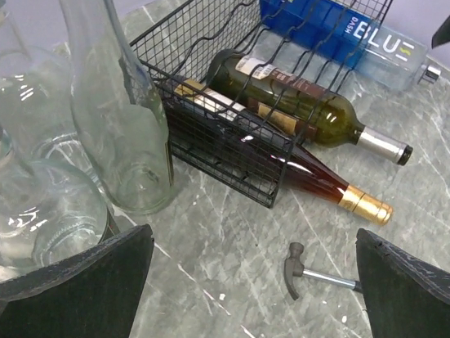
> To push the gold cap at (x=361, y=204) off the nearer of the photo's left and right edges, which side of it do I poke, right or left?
left
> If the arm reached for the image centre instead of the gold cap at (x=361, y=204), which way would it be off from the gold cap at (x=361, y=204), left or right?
left
